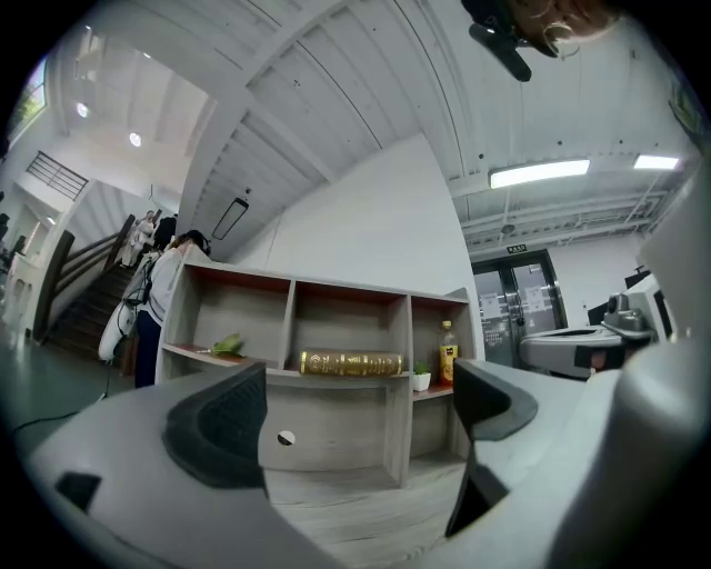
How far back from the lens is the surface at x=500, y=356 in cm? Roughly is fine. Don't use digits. Two hundred twenty-nine centimetres
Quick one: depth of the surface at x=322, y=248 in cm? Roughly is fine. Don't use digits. One hundred twenty-eight centimetres
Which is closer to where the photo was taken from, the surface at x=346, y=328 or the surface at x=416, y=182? The surface at x=346, y=328
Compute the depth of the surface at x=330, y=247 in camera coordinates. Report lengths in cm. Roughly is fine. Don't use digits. One hundred twenty-four centimetres
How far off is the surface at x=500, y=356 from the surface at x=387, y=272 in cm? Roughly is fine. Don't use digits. Three hundred six centimetres
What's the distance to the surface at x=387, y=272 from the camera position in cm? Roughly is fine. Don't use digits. Eighty-nine centimetres
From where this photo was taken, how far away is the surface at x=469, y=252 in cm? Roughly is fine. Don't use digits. Two hundred seventy-nine centimetres
